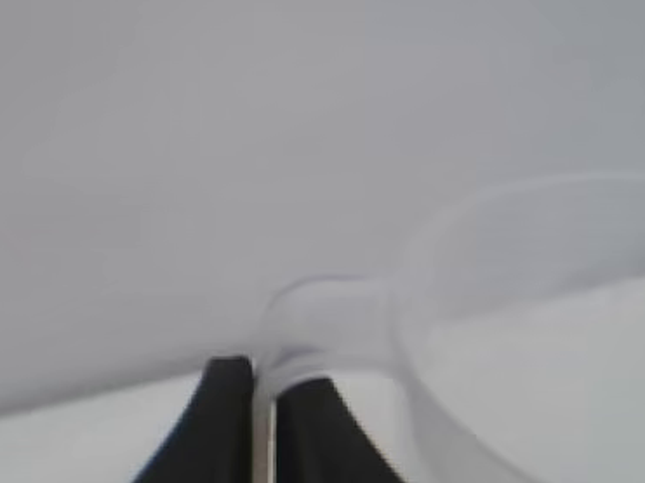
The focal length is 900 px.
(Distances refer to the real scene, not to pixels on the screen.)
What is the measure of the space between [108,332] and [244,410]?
0.27 m

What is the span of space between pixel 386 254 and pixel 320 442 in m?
0.26

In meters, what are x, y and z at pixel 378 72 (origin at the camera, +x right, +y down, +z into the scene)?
(0.019, -0.058, 0.306)

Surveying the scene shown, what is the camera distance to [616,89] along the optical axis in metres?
0.32

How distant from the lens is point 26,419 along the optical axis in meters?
0.35

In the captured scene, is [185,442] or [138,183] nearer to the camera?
[185,442]

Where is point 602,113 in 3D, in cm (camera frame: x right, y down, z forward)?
(9.8, -4.5, 32.3)

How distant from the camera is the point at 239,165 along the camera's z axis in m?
0.32

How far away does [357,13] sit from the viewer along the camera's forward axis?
290mm

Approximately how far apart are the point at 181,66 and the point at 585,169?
0.15m

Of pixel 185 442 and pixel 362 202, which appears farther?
pixel 362 202

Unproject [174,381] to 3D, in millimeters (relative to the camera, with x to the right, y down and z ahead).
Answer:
(-58, 55, 349)

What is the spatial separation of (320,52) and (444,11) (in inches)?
1.66

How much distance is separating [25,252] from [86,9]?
10.1cm

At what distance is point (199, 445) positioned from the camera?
3.70 inches

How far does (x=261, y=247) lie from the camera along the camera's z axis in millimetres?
346

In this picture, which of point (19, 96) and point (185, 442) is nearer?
point (185, 442)

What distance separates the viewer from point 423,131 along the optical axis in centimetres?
32.2

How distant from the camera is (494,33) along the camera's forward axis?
303 mm

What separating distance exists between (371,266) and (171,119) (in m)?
0.10

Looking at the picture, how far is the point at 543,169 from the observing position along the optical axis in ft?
1.10
